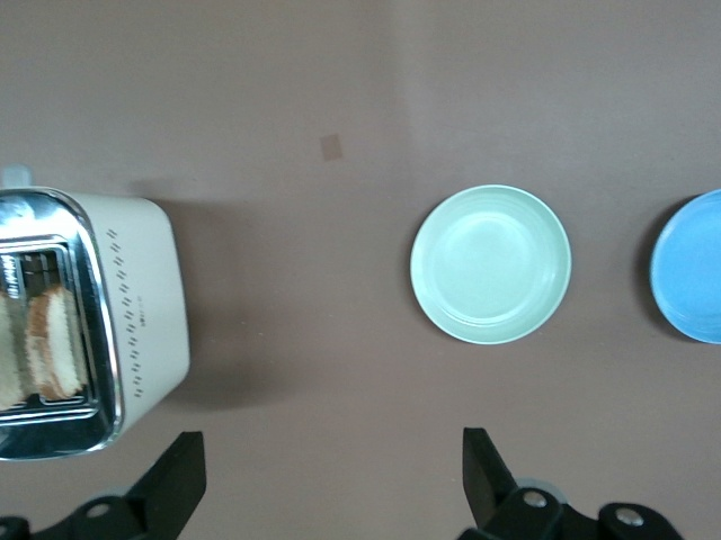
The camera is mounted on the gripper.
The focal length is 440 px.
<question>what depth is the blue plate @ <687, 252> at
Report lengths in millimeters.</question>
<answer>557mm</answer>
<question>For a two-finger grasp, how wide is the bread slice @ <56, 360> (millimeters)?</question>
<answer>46mm</answer>
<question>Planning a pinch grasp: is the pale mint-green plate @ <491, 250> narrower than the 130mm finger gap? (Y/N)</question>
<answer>N</answer>
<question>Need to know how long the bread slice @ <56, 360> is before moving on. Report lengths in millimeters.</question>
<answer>97mm</answer>
